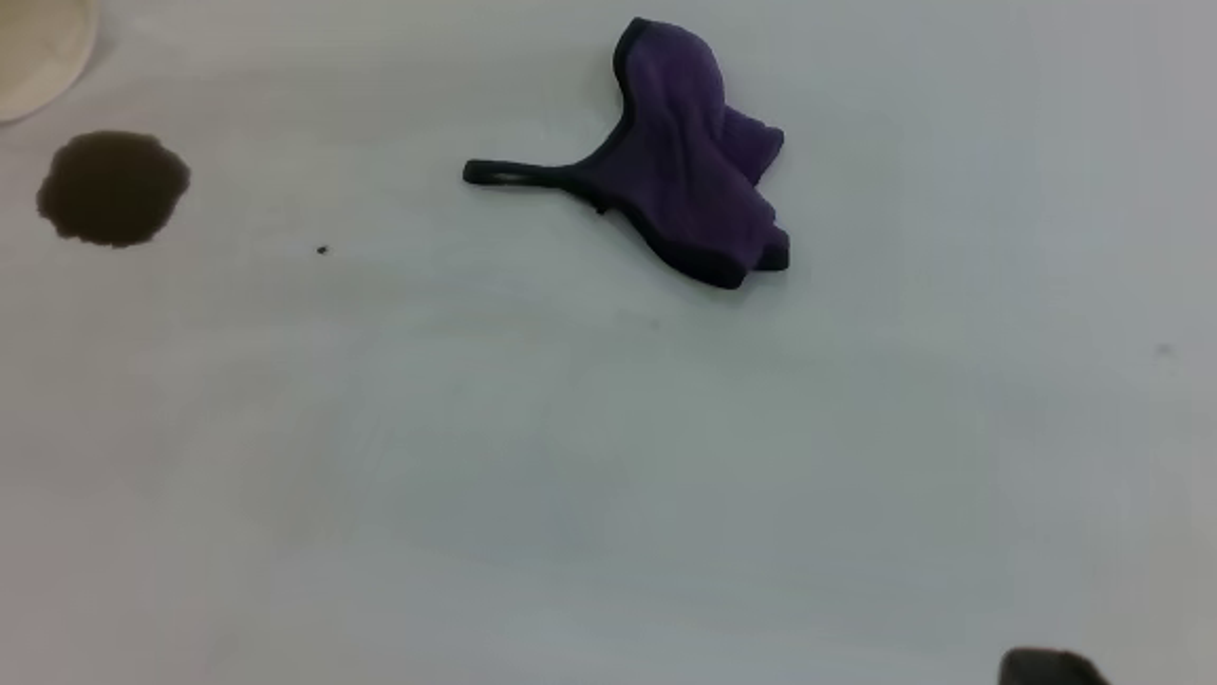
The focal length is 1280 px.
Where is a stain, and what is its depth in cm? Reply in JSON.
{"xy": [113, 184], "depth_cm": 58.8}
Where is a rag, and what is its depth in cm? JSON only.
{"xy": [694, 180], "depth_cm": 58.5}
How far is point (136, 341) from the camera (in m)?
0.546
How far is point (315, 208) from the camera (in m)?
0.587
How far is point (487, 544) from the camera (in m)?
0.506
